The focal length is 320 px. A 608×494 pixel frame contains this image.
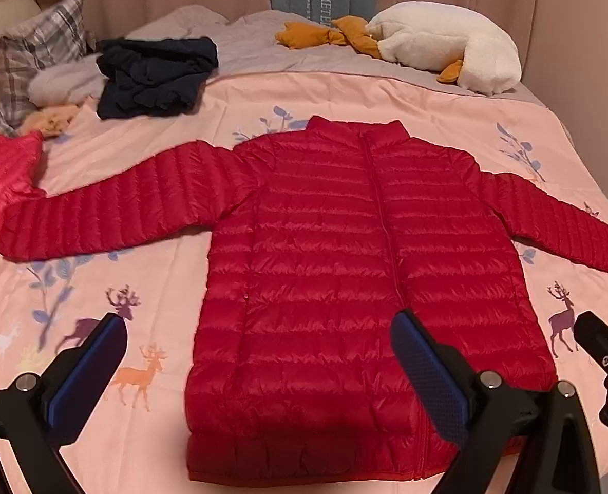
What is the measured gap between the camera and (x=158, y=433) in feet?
0.773

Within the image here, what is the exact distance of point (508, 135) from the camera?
66.8 cm

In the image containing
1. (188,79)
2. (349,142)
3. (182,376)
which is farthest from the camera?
(188,79)

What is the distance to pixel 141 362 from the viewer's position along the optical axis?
11.11 inches

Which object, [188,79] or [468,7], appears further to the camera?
[468,7]

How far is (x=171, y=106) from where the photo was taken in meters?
0.610

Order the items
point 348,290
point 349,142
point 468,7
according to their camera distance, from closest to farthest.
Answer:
point 348,290, point 349,142, point 468,7

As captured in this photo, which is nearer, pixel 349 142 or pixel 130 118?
pixel 349 142

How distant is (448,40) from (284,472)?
953mm

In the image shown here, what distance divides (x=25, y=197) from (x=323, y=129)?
1.843 ft

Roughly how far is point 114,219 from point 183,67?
0.423m

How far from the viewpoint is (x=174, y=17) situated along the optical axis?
985mm

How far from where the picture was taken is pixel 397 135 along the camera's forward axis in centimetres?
54.2

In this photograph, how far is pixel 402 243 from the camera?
0.385 metres

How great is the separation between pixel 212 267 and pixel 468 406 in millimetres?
320

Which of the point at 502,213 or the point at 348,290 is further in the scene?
the point at 502,213

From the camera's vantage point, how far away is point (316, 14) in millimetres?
1132

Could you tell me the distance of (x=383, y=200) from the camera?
17.57 inches

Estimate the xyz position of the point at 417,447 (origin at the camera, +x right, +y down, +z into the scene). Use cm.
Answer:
(10.3, 17.3, 22.1)

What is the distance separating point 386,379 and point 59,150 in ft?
2.484

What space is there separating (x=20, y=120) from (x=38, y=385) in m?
1.040

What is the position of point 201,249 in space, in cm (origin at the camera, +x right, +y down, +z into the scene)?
(-13.1, 0.5, 39.3)

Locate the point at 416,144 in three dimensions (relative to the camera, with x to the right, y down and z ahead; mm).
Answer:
(210, -181, 531)
